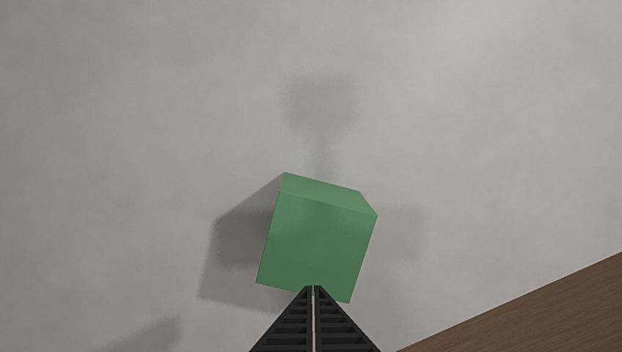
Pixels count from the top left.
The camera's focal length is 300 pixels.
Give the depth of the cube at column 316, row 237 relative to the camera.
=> About 18.5 centimeters.
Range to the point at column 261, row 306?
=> About 26.2 centimeters.
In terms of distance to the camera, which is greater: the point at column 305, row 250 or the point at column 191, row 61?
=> The point at column 191, row 61.
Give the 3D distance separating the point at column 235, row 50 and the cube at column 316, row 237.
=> About 14.8 centimeters.
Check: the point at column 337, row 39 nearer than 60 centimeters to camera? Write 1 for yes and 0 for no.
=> 1
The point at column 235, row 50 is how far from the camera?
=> About 22.0 centimeters.
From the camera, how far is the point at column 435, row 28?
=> About 22.2 centimeters.
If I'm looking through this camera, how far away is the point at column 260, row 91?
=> About 22.6 centimeters.
